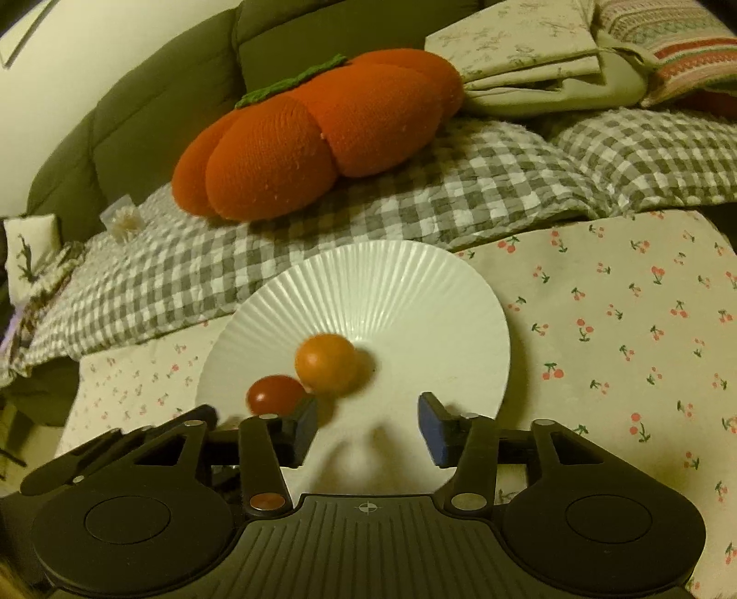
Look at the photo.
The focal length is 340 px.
To place the tomato at (277,394) at the white plate at (431,325), which direction across the image would it travel, left or right?

right

Relative to the tomato at (277,394), how far left/right, up/down and forward/back is the orange fruit at (326,362), using the camera's directions? In centimeters, please. No need to be exact. Use signs: + is right and up and forward.

3, 2, 1

Is the orange fruit at (326,362) broader than 10cm?

no

